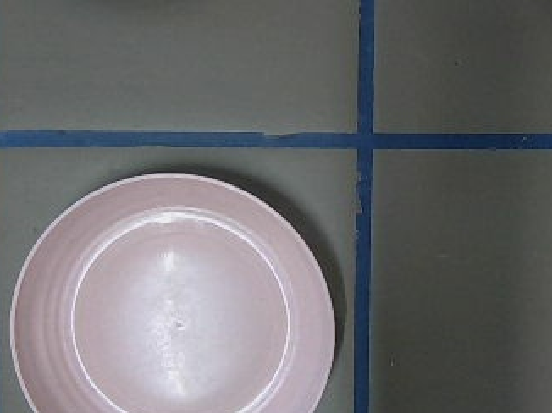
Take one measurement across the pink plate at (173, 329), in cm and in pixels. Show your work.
Real size ≈ 20.8 cm
Edges: (13, 292), (331, 367)
Size in pixels = √((331 − 13)² + (367 − 292)²) = 327 px
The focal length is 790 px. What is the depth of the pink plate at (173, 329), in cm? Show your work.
Distance = focal length × real size / size in pixels = 790 × 20.8 / 327 = 50.3 cm
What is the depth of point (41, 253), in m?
0.501
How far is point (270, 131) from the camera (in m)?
0.506
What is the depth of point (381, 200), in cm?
51.2
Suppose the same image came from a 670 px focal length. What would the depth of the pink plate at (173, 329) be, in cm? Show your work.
Distance = focal length × real size / size in pixels = 670 × 20.8 / 327 = 42.6 cm
